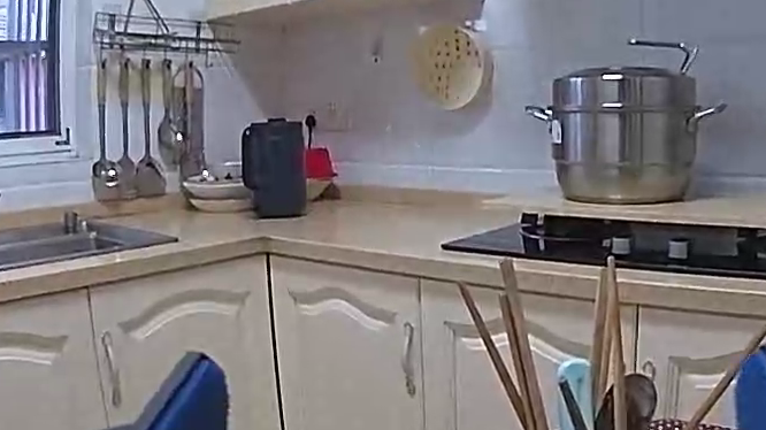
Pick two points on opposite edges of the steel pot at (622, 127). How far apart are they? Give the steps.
True size ≈ 29.0 cm
Edge pixels: (556, 170), (695, 99)
Size in the image = sqrt((695 - 556)^2 + (170 - 99)^2) = 156 px
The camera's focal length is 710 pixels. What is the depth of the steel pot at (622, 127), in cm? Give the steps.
Depth = focal length * true size / size in the image = 710 * 29.0 / 156 = 132.0 cm
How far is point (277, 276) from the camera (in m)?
1.432
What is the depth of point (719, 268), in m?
1.051
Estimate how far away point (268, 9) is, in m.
1.805
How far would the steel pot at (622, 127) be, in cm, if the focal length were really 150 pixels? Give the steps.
Depth = focal length * true size / size in the image = 150 * 29.0 / 156 = 27.9 cm
